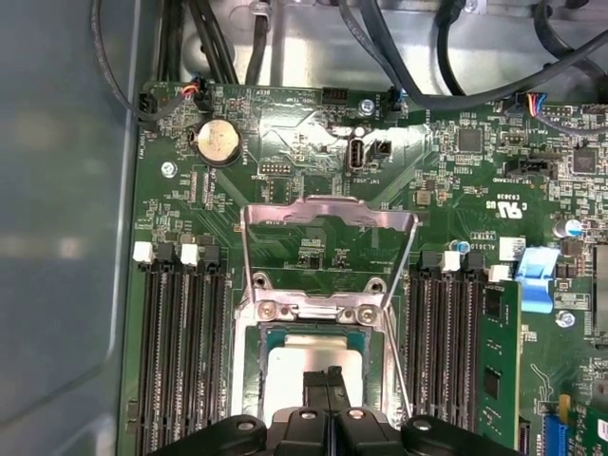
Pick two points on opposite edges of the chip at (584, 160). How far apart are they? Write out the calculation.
Real size ≈ 1.3 cm
Edges: (584, 147), (584, 173)
Apparent size = 173 − 147 = 26 px
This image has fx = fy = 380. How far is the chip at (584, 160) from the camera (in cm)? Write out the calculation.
Depth = focal length × real size / apparent size = 380 × 1.3 / 26 = 19.0 cm
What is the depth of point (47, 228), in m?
0.124
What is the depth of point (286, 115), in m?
0.184
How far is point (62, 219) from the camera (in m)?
0.131
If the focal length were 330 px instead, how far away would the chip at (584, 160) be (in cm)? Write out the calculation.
Depth = focal length × real size / apparent size = 330 × 1.3 / 26 = 16.5 cm
